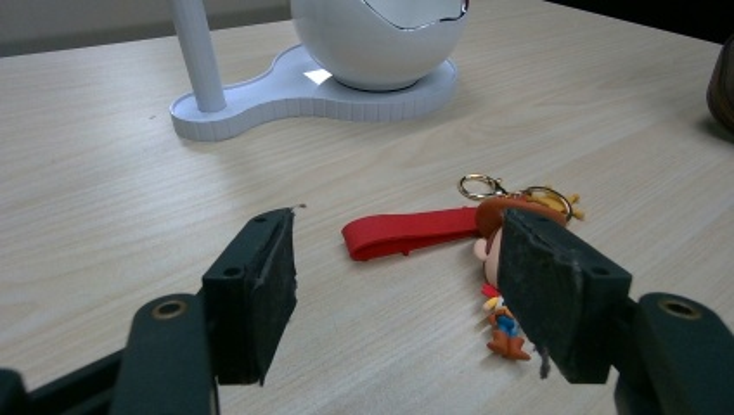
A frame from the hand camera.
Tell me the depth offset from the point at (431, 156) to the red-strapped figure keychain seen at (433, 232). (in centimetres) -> -7.0 centimetres
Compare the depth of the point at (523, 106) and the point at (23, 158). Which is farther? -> the point at (523, 106)
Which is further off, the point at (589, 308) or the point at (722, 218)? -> the point at (722, 218)
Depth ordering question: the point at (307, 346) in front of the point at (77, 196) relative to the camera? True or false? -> true
